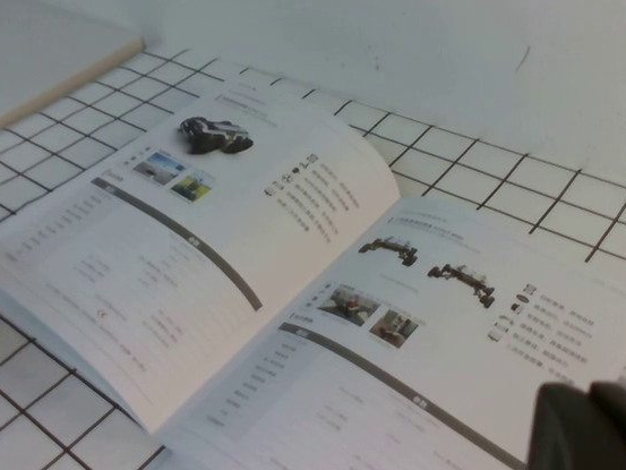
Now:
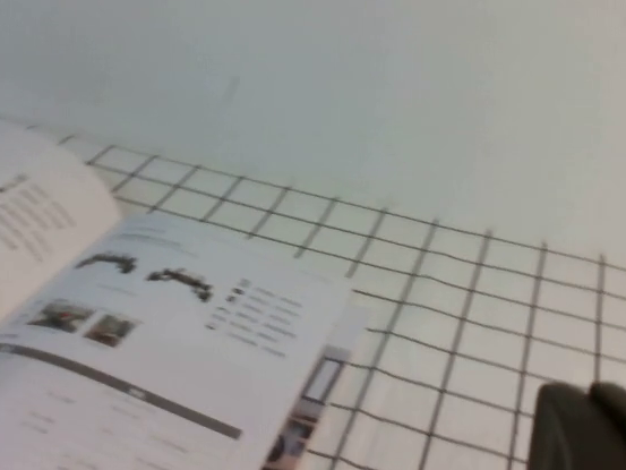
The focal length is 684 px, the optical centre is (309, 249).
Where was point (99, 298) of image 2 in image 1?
[382, 290]
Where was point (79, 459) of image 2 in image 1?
[368, 465]
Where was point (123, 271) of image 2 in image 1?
[405, 262]
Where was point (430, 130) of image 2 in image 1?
out of view
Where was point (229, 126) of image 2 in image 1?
[520, 100]
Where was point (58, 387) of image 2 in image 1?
[348, 384]
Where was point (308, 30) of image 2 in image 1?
out of view
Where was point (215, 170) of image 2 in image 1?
[496, 145]
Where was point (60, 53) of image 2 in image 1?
[351, 17]
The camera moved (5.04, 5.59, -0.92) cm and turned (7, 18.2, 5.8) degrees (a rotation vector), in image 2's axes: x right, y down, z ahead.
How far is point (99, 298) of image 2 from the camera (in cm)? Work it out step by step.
Same point in image 1: (382, 290)
Lens distortion: small
Without the rotation = (382, 290) rotated by (-7, -18.2, -5.8) degrees = (170, 380)
Disparity in y = 380 - 298 = 82 px
Pixels from centre = 380 - 249 = 131 px
Depth = (focal length * move down - pixels from centre * move ahead) / disparity = (684 * 5.59 - 131 * (-0.92)) / 82 = (3823.56 - (-120.52)) / 82 = 3944.08 / 82 = 48.1 cm
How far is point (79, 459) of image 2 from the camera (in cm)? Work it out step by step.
Same point in image 1: (368, 465)
Lens distortion: small
Without the rotation = (368, 465) rotated by (-7, -18.2, -5.8) degrees = (173, 570)
Disparity in y = 570 - 459 = 111 px
Pixels from centre = 570 - 249 = 321 px
Depth = (focal length * move down - pixels from centre * move ahead) / disparity = (684 * 5.59 - 321 * (-0.92)) / 111 = (3823.56 - (-295.32)) / 111 = 4118.88 / 111 = 37.1 cm
